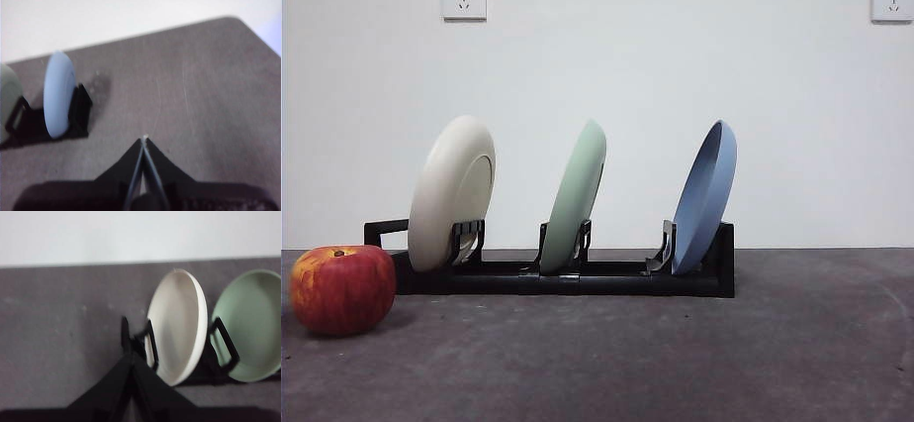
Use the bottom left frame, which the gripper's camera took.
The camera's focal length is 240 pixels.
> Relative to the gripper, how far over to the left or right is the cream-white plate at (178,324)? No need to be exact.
Close to 3 in right.
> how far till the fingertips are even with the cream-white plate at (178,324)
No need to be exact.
12 in ahead.
